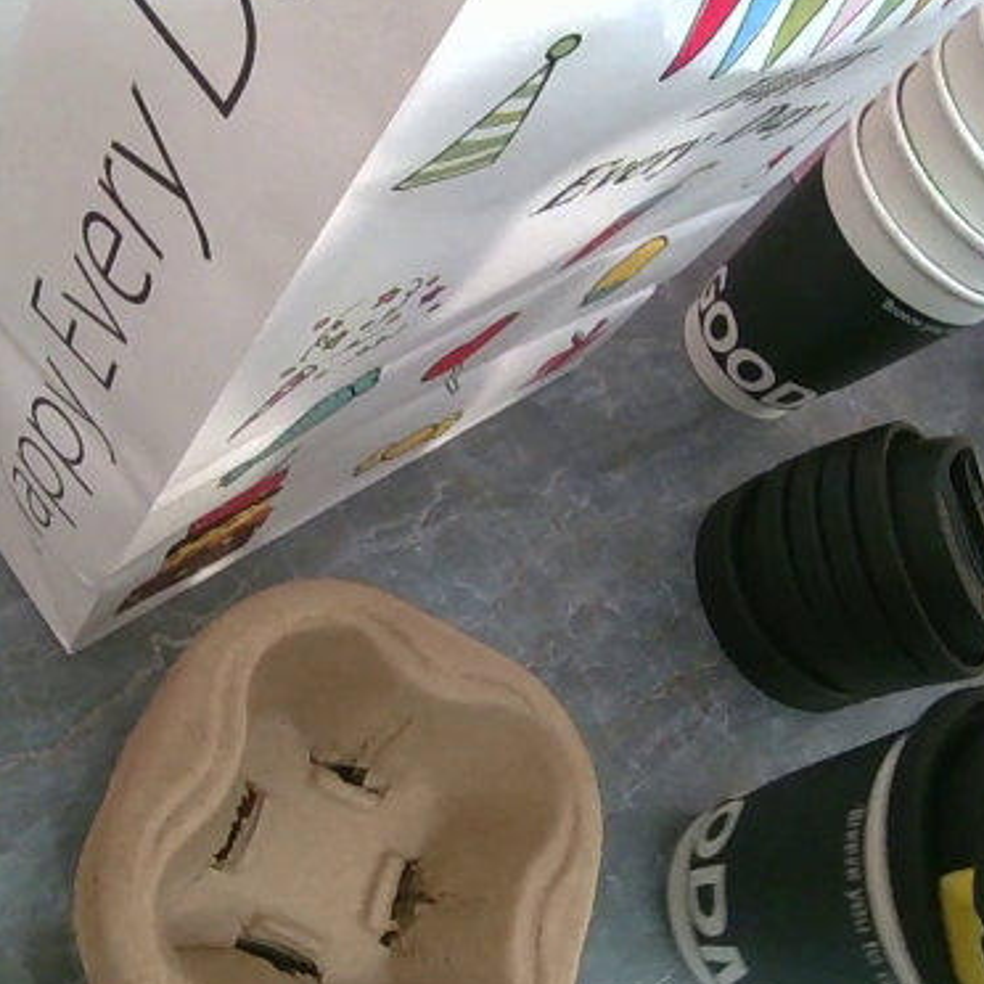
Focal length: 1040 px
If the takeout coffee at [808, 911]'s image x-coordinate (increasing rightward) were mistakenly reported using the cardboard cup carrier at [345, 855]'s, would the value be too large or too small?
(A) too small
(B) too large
A
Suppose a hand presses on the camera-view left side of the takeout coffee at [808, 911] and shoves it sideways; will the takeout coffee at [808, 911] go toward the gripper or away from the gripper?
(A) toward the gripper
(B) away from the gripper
B
